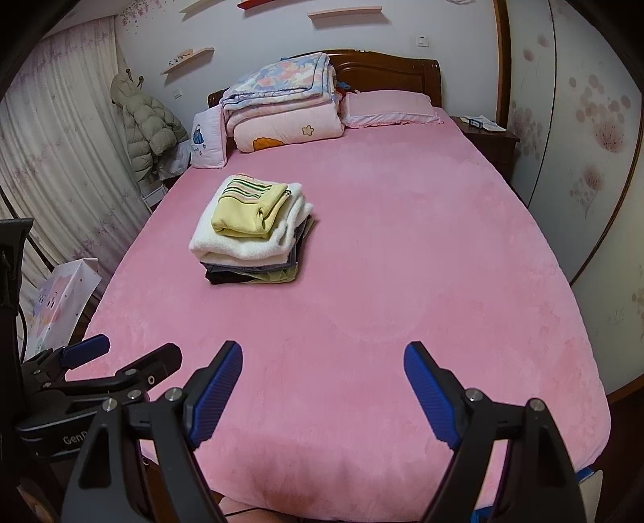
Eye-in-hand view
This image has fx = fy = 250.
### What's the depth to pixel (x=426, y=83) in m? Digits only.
1.178

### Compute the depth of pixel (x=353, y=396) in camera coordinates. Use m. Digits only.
0.402

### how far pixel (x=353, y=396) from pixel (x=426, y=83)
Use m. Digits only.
1.829

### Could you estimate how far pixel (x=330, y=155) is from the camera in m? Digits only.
1.030

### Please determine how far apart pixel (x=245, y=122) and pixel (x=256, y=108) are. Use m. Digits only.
0.106

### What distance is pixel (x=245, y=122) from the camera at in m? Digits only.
1.096

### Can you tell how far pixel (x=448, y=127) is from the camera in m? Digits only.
1.092

